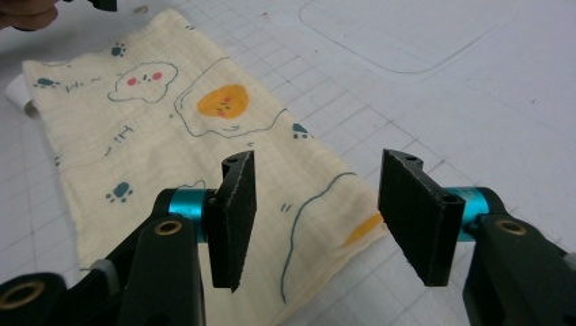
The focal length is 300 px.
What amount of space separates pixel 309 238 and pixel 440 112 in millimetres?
113

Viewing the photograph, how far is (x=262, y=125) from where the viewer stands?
0.621 feet

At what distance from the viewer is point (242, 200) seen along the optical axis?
0.284 feet

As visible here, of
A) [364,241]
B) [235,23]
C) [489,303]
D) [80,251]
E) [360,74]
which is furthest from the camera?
[235,23]

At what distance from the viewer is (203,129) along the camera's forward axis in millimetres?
199

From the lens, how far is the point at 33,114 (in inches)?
9.73

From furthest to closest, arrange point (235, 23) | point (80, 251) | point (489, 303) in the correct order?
point (235, 23)
point (80, 251)
point (489, 303)

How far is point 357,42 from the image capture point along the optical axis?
0.233m

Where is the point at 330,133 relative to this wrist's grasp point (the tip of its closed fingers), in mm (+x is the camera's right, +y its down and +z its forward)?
(18, -24, 70)

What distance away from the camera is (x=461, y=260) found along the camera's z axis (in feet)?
0.416

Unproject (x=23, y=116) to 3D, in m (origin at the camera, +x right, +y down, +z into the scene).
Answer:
(-0.224, -0.039, 0.249)

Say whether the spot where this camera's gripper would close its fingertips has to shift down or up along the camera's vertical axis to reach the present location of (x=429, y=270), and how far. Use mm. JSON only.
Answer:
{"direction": "down", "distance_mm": 20}

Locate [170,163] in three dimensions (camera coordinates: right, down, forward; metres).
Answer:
(-0.075, 0.001, 0.189)

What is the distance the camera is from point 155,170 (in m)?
0.188

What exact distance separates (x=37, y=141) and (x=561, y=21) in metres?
0.398

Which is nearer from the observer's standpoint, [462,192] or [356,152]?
[462,192]

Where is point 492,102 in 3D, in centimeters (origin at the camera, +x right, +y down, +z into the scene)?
(12.4, -3.6, 17.8)

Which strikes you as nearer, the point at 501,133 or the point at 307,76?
the point at 501,133

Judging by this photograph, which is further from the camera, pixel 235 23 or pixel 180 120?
pixel 235 23

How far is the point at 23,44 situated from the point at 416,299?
450mm

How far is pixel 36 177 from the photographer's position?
0.665ft

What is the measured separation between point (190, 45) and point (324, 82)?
5.00 inches

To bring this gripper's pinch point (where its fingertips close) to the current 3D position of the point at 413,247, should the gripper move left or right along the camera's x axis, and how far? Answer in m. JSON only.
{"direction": "right", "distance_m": 0.025}

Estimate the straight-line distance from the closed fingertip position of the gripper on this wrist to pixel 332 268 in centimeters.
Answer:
4.8

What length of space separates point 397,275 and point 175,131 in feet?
0.539

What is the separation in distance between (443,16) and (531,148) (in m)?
0.136

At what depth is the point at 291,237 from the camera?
0.147m
